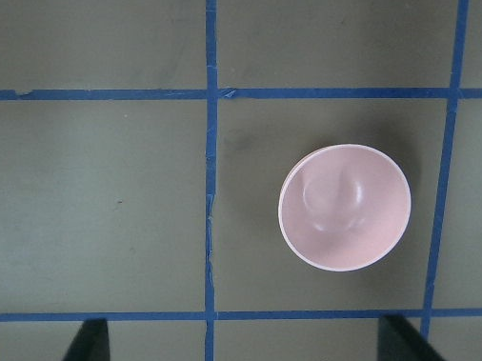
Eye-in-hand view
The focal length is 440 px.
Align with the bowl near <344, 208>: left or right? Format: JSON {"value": "right"}
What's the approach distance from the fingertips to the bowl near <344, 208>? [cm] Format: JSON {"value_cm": 29.0}
